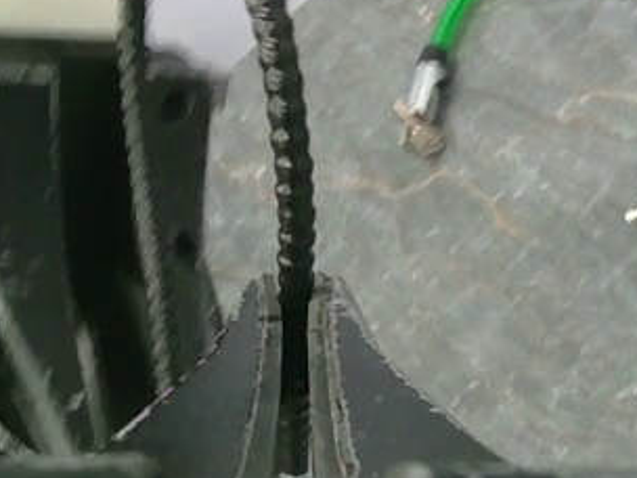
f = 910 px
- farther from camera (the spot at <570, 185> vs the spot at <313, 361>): The spot at <570, 185>
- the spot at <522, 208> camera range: 48.8 cm
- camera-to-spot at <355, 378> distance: 9.9 cm
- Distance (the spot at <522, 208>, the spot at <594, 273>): 6.3 cm
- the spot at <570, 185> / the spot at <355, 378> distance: 40.1 cm
